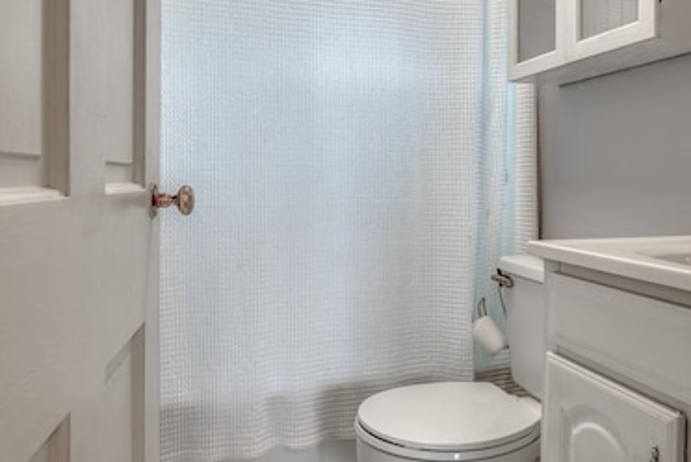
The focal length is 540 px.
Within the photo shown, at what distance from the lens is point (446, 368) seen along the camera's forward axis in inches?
65.4

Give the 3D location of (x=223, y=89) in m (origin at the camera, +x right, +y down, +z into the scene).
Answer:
(-0.32, -0.39, 1.46)

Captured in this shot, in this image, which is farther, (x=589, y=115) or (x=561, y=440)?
(x=589, y=115)

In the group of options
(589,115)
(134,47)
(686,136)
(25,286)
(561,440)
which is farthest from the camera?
(589,115)

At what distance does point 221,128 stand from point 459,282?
823 millimetres

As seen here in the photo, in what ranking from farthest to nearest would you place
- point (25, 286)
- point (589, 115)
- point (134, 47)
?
1. point (589, 115)
2. point (134, 47)
3. point (25, 286)

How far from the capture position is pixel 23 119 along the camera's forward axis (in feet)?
1.25

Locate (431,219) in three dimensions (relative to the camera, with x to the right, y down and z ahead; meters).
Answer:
(0.27, -0.04, 1.62)

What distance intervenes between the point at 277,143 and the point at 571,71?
31.4 inches

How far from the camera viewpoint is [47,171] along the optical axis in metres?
0.42

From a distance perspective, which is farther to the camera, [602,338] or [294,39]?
[294,39]

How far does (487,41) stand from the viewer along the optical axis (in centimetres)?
162

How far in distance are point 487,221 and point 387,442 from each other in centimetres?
75

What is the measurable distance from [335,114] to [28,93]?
3.91 ft

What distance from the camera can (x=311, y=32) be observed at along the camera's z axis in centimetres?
149

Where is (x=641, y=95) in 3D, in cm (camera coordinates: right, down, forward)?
(70, -32, 120)

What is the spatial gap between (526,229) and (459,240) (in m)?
0.20

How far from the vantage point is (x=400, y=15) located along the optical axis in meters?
1.55

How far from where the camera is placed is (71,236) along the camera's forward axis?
17.9 inches

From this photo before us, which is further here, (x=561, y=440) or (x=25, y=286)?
(x=561, y=440)

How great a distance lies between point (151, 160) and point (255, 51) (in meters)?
0.78

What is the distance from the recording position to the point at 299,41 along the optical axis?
149 centimetres

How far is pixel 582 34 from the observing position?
3.78ft
